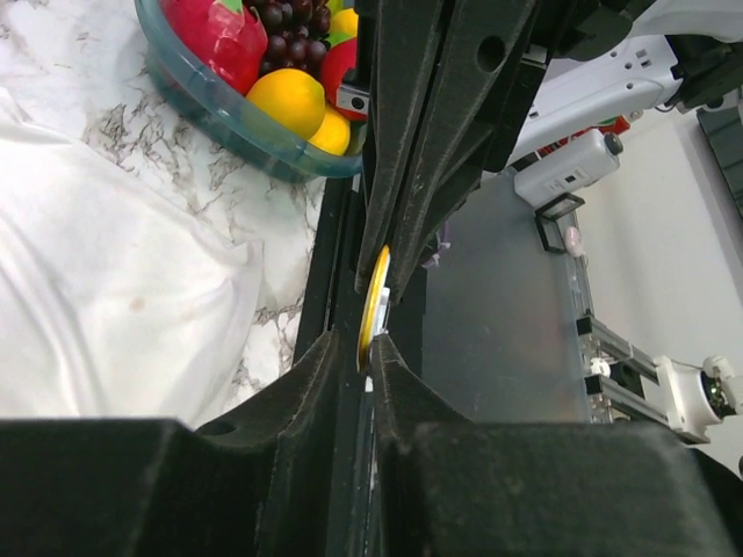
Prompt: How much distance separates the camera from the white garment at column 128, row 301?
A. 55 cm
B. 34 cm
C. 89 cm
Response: B

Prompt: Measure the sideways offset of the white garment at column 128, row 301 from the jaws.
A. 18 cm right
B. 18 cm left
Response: B

